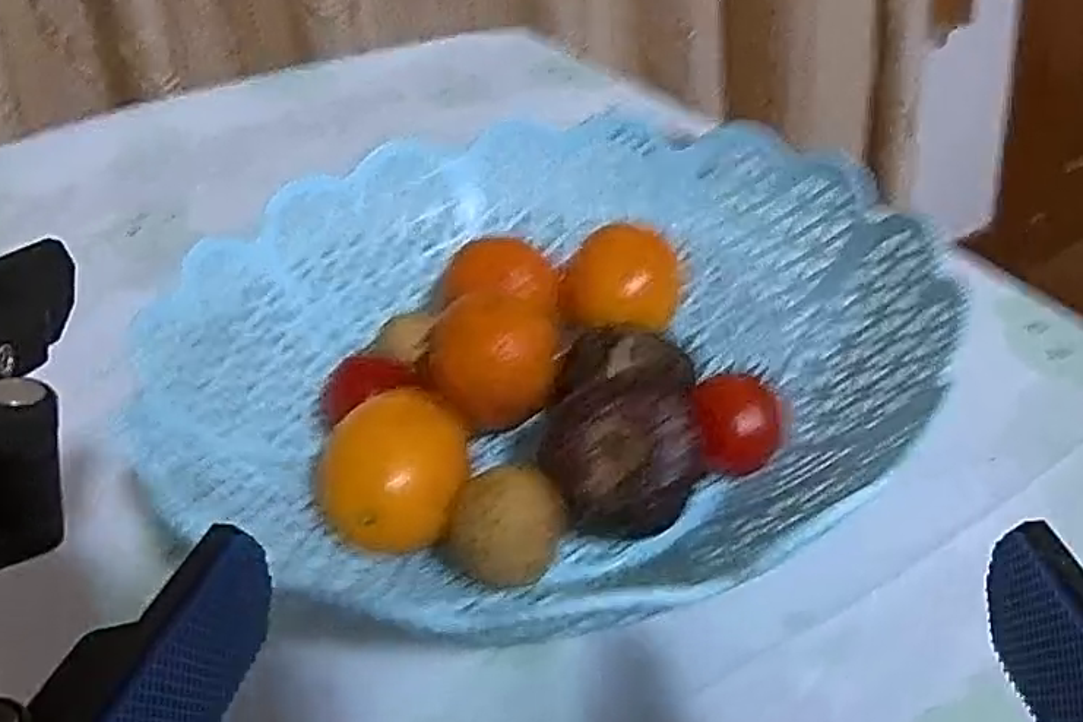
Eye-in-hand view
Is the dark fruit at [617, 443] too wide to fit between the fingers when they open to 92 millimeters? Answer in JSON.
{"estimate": false}
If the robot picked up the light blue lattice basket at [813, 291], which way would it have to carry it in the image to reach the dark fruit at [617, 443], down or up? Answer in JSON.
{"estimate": "down"}
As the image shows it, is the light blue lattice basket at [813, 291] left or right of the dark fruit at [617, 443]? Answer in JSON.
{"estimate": "right"}
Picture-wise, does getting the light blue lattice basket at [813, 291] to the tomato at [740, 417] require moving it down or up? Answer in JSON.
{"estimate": "down"}
